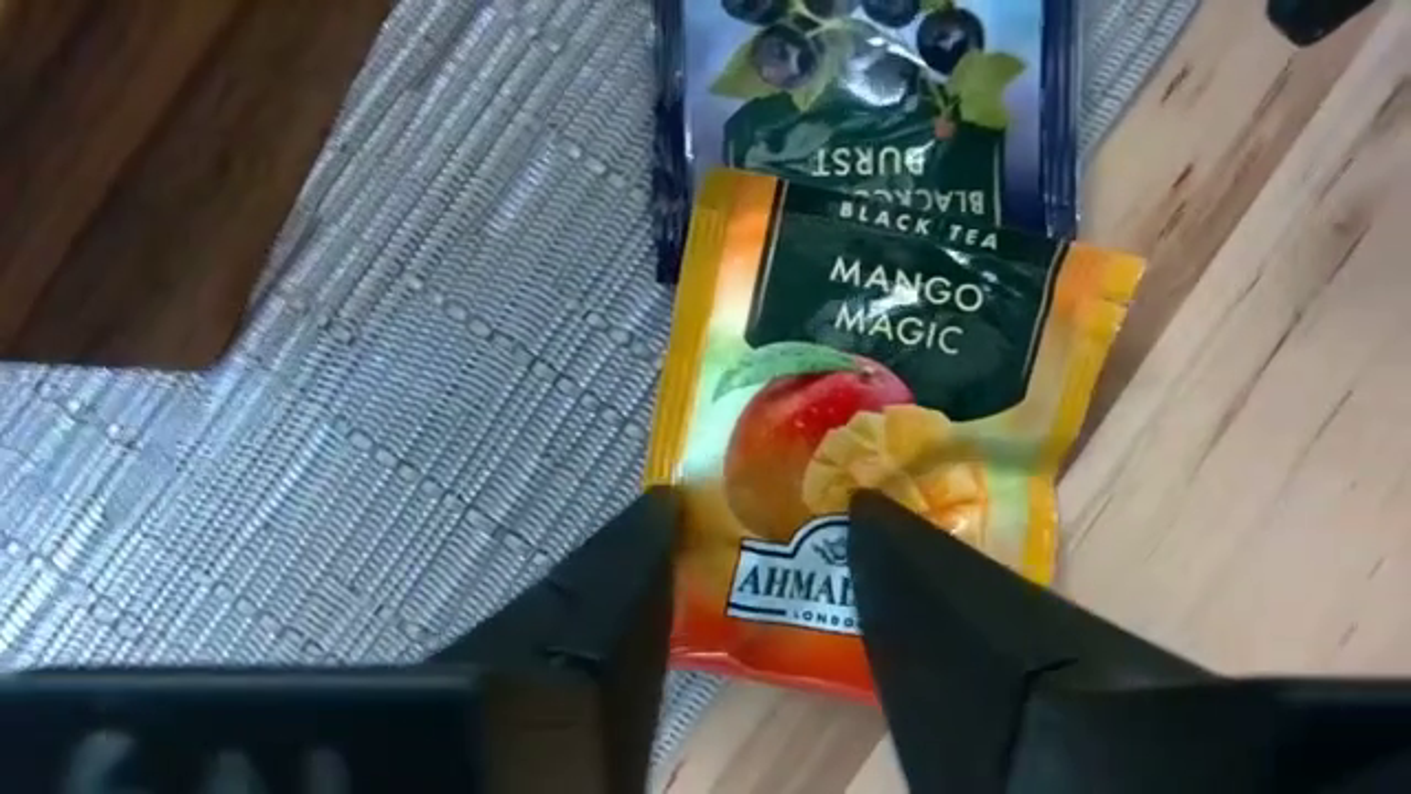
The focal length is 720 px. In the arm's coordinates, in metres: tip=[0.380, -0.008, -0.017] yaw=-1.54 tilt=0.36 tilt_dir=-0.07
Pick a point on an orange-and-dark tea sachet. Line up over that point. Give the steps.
Orange-and-dark tea sachet: pixel (894, 331)
Spot straight below the gripper: (777, 527)
Error right in the image ≈ 0.017 m
Error up in the image ≈ 0.029 m
Image right, in the arm's axes = (cos(yaw), sin(yaw)) = (cos(-1.54), sin(-1.54)) = (0.031, -1.000)
Image up, in the arm's axes = (-sin(yaw), cos(yaw)) = (1.000, 0.031)
Move = error right * image right + error up * image up = 0.017 * (0.031, -1.000) + 0.029 * (1.000, 0.031) = (0.030, -0.016) m
Goal = tip + move = (0.380, -0.008) + (0.030, -0.016) = (0.410, -0.024) m
Distance to move = sqrt(0.030^2 + (-0.016)^2) = 0.034 m
Already lined up (within 0.02 m)? 0.034 >= 0.02, so no
